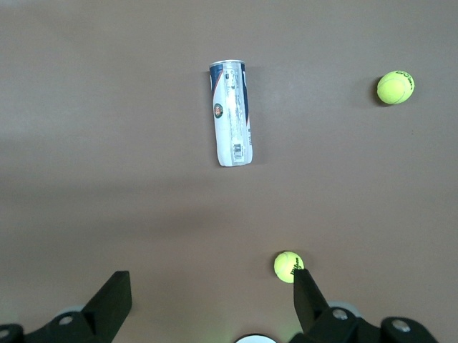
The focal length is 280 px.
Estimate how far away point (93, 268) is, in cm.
68.9
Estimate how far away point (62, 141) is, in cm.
64.0
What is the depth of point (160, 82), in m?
0.614
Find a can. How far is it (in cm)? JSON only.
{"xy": [227, 76], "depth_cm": 54.7}
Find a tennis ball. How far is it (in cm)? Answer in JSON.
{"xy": [395, 87], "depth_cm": 55.3}
